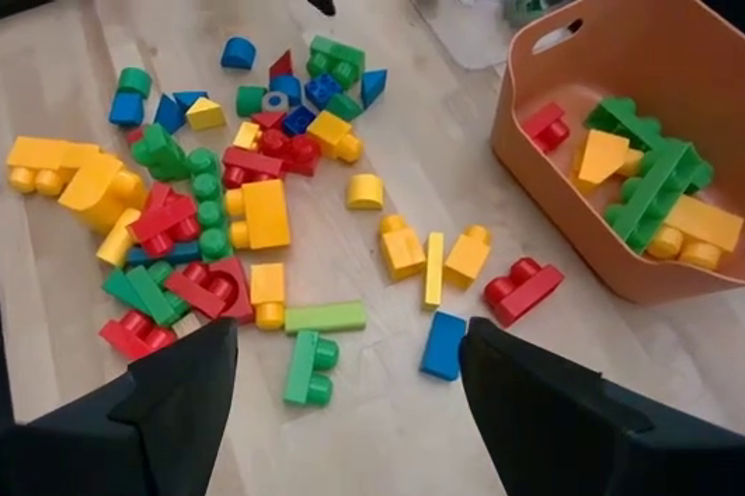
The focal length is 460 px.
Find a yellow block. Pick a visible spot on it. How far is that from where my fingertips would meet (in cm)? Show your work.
Where the fingertips would meet: pixel (354, 331), depth ≈ 10.9 cm
Yellow block: pixel (467, 257), depth ≈ 42.2 cm
Forward = object depth − fingertip depth = 42.2 − 10.9 = 31.3 cm
Right of the fingertips ≈ 13.6 cm
Down from the fingertips ≈ -1.6 cm
Distance = √(forward² + right² + down²) = √(31.3² + 13.6² + (-1.6)²) = 34.2 cm
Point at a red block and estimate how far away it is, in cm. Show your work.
Pixel: (518, 292)
Opposite edges: (492, 309), (550, 264)
Apparent span = √((550 − 492)² + (309 − 264)²) = 73 px
Actual span ≈ 6.7 cm
Depth = focal length × actual span / apparent span = 460 × 6.7 / 73 = 42.2 cm
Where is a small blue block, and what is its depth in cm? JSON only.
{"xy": [240, 51], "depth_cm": 54.9}
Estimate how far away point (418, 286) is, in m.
0.45
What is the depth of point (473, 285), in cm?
44.2
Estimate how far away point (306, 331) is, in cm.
40.8
